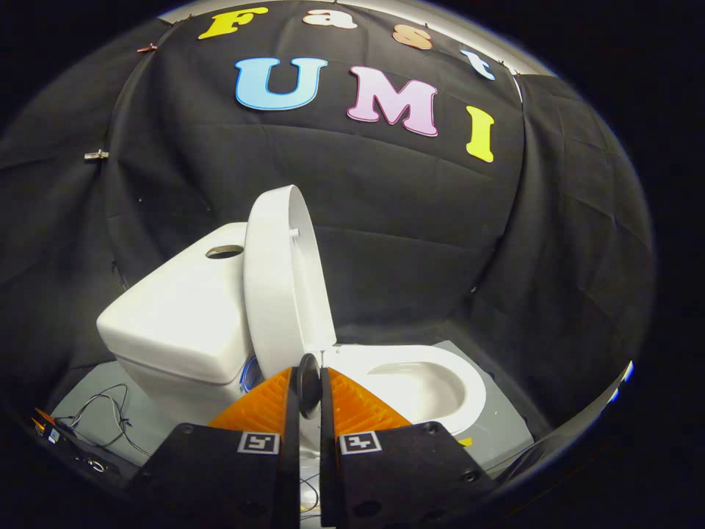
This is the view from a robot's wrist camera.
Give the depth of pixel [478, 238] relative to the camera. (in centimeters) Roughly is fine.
Maybe 100 cm.
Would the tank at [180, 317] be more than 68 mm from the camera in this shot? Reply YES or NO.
YES
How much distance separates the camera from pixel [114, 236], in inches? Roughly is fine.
The depth is 24 in.
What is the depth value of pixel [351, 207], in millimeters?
About 814 mm from the camera.
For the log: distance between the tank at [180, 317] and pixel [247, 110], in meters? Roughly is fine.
Close to 0.80 m.
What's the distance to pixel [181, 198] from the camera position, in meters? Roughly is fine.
I'd say 0.67 m.
